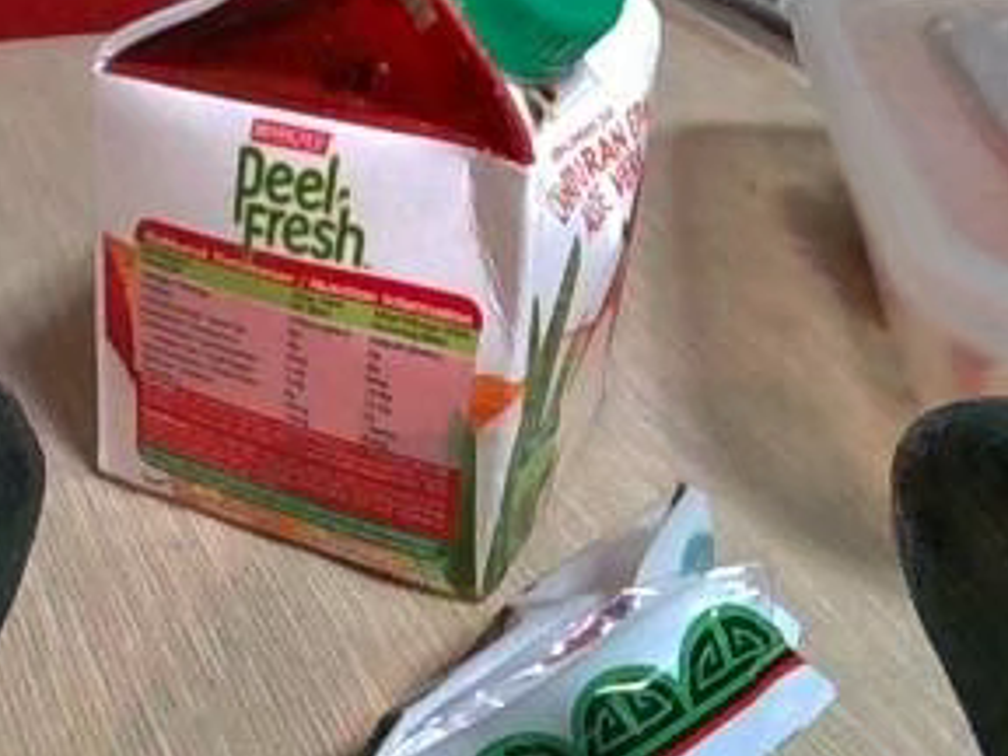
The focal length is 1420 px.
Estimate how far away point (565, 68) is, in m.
0.202
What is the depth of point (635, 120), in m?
0.222
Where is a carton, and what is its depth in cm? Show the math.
Position in the image: (362, 236)
Opposite edges: (96, 111), (632, 213)
Size in the image = sqrt((632 - 96)^2 + (213 - 111)^2) = 546 px
Physical size: about 8.0 cm
Depth = focal length * physical size / size in the image = 1420 * 8.0 / 546 = 20.8 cm
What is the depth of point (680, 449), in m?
0.250
